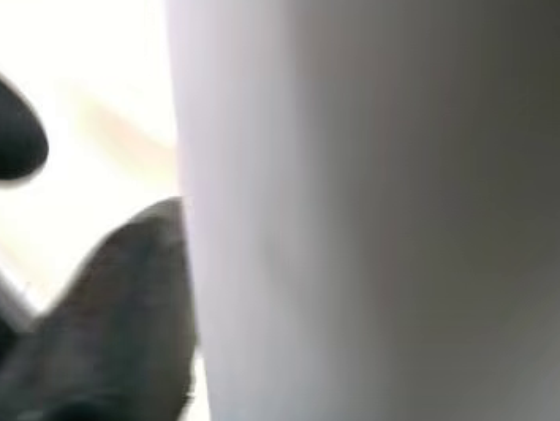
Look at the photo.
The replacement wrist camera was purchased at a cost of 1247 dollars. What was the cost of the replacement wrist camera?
The replacement wrist camera cost 1247 dollars.
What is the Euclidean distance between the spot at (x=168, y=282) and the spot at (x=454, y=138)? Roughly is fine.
About 4 cm
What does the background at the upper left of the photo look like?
Very bright, whitish and indistinct.
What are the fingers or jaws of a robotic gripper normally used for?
They are normally used for grasping and holding objects.
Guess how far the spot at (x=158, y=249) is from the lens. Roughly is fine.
About 8 cm
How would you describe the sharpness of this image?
Blurry and out of focus.
